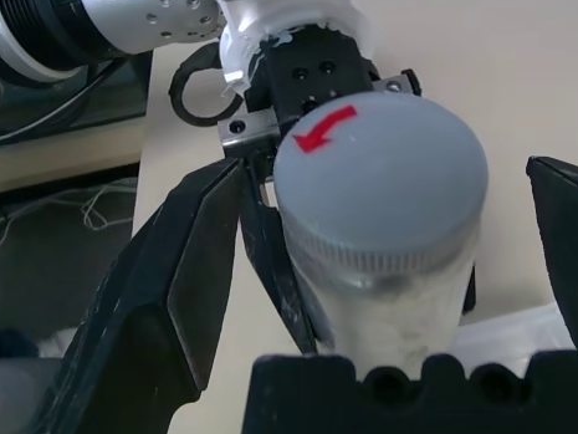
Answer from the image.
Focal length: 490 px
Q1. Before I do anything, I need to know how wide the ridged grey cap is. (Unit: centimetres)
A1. 5.3 cm

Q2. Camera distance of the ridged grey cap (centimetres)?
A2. 12.2 cm

